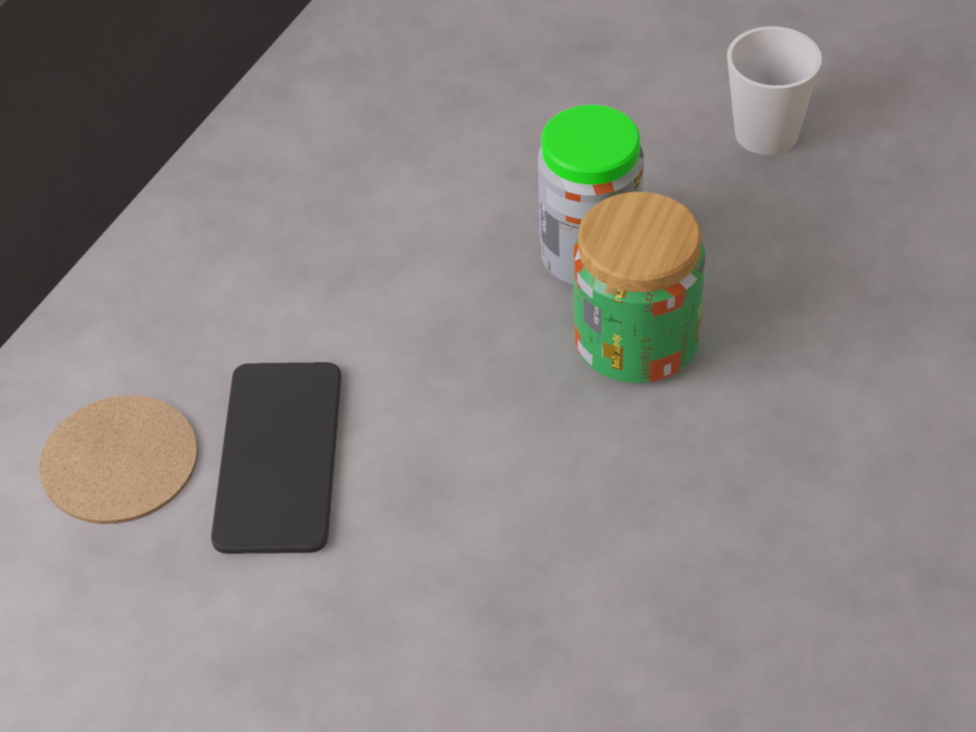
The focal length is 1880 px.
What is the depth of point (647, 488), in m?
1.216
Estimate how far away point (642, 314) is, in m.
1.212
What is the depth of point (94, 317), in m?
1.331
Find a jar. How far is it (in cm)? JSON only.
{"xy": [582, 175], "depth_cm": 124.5}
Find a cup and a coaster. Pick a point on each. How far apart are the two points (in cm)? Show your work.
Cup: at (765, 106), depth ≈ 136.4 cm
Coaster: at (118, 459), depth ≈ 124.3 cm
Difference across the image ≈ 51.2 cm
Depth difference = 136.4 − 124.3 = 12.1 cm
Total distance = √(difference across the image² + depth difference²) = √(51.2² + 12.1²) = 52.6 cm
